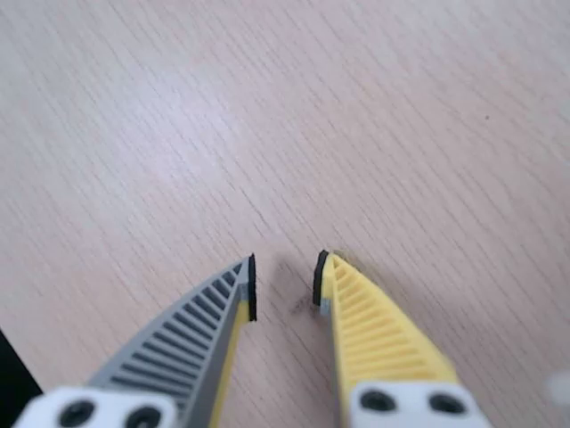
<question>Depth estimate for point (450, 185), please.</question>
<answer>4.7 inches</answer>
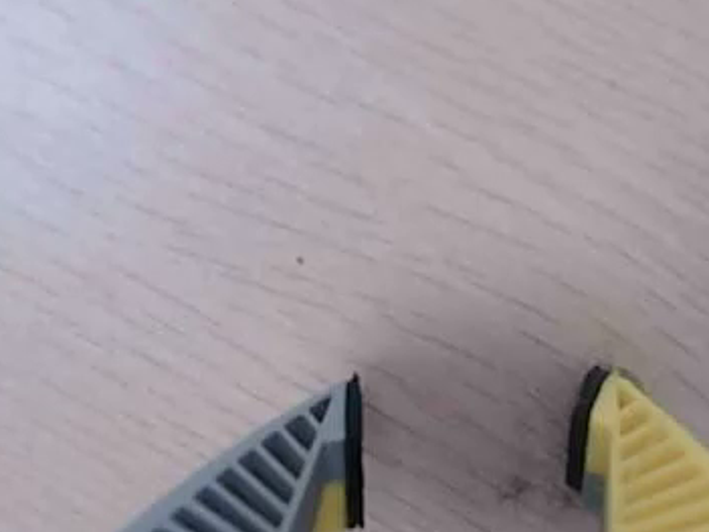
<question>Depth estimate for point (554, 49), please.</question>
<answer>4.2 inches</answer>
